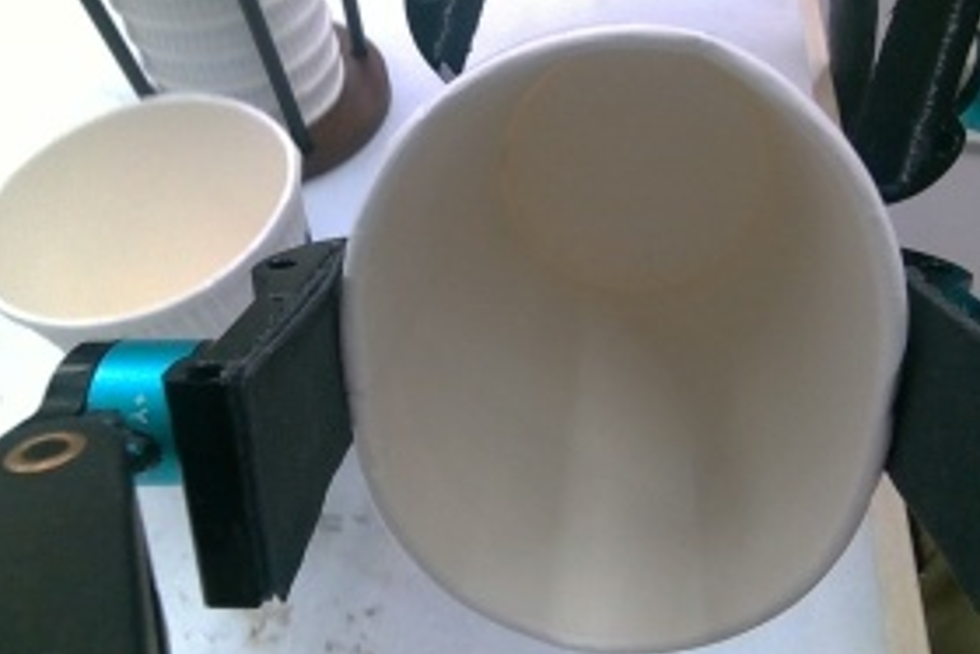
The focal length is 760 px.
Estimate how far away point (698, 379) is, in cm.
12.8
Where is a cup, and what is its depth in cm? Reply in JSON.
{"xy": [624, 337], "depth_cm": 14.4}
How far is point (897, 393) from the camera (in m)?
0.084
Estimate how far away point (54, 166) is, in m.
0.202
